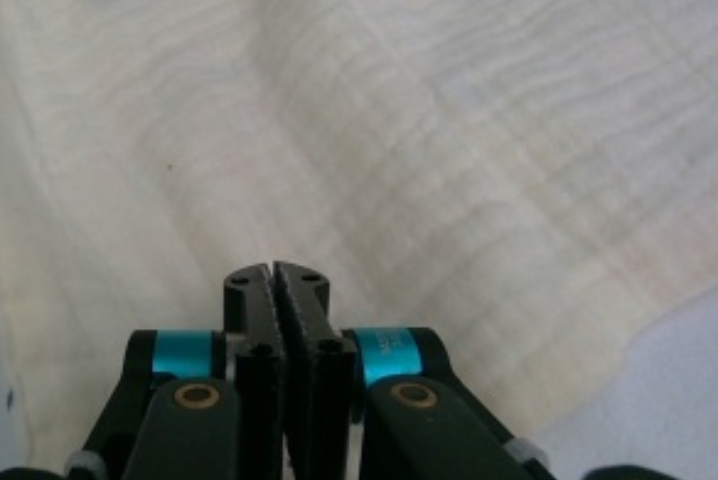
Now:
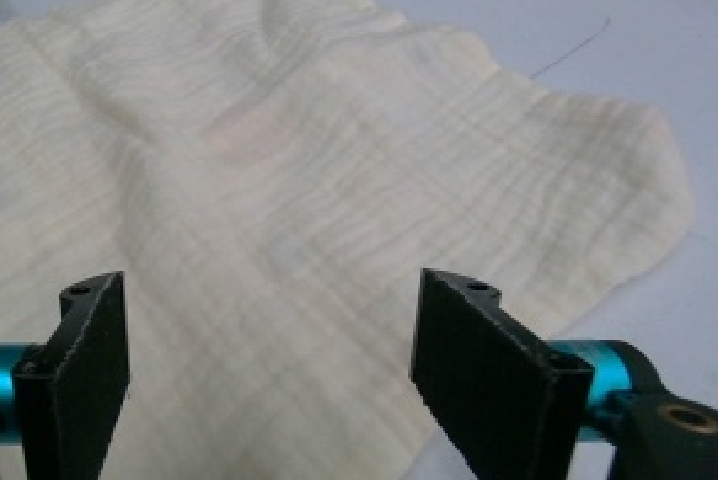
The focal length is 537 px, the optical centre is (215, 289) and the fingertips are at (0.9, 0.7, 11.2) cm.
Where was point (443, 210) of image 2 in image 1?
[667, 67]
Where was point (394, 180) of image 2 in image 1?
[606, 22]
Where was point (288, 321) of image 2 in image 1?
[461, 170]
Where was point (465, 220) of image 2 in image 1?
[695, 83]
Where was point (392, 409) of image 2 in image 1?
[593, 295]
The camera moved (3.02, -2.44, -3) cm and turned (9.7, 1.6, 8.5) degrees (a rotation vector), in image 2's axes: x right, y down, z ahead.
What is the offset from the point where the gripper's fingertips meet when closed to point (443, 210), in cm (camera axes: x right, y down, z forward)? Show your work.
In image 1: (667, 67)
Lens distortion: small
Without the rotation = (667, 67) rotated by (-9.7, -1.6, -8.5) degrees = (588, 114)
Parallax in x = 588 − 443 = 145 px
Pixels from centre = 588 − 215 = 373 px
Depth = (focal length × move right − pixels from centre × move ahead) ÷ parallax = (537 × 3.02 − 373 × (-3)) ÷ 145 = (1621.74 − (-1119)) ÷ 145 = 2740.74 ÷ 145 = 18.9 cm
Right of the camera = (x − centre x) × depth ÷ focal length = (443 − 215) × 18.9 ÷ 537 = 8.0 cm
Down from the camera = (y − centre y) × depth ÷ focal length = (210 − 289) × 18.9 ÷ 537 = -2.8 cm
From the fingertips = (right, down, depth) − fingertips = (8.0, -2.8, 18.9) − (0.9, 0.7, 11.2) = (7.1, -3.5, 7.7) cm
Would the fingertips close on that exact spot? no
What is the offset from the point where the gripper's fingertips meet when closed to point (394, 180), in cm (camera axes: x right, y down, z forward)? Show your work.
In image 1: (606, 22)
Lens distortion: small
Without the rotation = (606, 22) rotated by (-9.7, -1.6, -8.5) degrees = (524, 83)
Parallax in x = 524 − 394 = 130 px
Pixels from centre = 524 − 215 = 309 px
Depth = (focal length × move right − pixels from centre × move ahead) ÷ parallax = (537 × 3.02 − 309 × (-3)) ÷ 130 = (1621.74 − (-927)) ÷ 130 = 2548.74 ÷ 130 = 19.6 cm
Right of the camera = (x − centre x) × depth ÷ focal length = (394 − 215) × 19.6 ÷ 537 = 6.5 cm
Down from the camera = (y − centre y) × depth ÷ focal length = (180 − 289) × 19.6 ÷ 537 = -4.0 cm
From the fingertips = (right, down, depth) − fingertips = (6.5, -4.0, 19.6) − (0.9, 0.7, 11.2) = (5.6, -4.7, 8.4) cm
Would the fingertips close on that exact spot? no
